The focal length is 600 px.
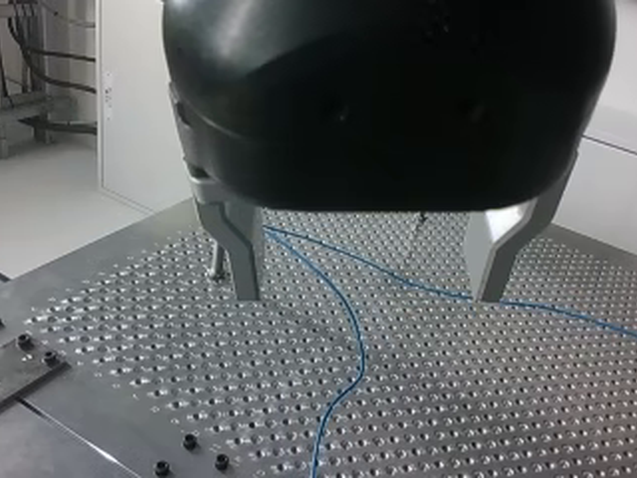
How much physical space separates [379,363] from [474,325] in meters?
0.143

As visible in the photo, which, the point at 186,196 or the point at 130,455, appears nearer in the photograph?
the point at 130,455

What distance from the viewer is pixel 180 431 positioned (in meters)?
0.462

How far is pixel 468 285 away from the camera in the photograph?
72.8 cm

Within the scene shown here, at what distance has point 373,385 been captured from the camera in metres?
0.547

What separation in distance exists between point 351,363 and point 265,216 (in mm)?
279

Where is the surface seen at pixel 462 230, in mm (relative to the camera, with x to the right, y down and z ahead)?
(206, -13, 861)

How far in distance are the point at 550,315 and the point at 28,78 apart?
6.929ft

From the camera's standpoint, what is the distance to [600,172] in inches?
51.06

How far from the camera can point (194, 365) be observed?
1.726ft

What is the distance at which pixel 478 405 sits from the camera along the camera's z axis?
1.802ft

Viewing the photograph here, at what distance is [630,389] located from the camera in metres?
0.612

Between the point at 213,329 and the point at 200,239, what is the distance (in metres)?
0.161

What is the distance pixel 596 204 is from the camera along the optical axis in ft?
4.344

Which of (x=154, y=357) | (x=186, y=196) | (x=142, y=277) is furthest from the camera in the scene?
(x=186, y=196)

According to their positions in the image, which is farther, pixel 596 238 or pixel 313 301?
pixel 596 238

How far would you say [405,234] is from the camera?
0.815 metres

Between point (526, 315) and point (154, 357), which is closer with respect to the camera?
point (154, 357)

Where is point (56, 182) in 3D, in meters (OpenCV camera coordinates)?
(-0.899, -0.194, 2.102)

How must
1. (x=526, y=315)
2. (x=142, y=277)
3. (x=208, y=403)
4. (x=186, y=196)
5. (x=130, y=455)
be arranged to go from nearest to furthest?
(x=130, y=455) < (x=208, y=403) < (x=142, y=277) < (x=526, y=315) < (x=186, y=196)

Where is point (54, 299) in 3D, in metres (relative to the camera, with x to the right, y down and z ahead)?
(-0.246, 0.057, 0.566)

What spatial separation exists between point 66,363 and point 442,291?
1.350 ft

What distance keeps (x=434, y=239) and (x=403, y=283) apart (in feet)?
0.439
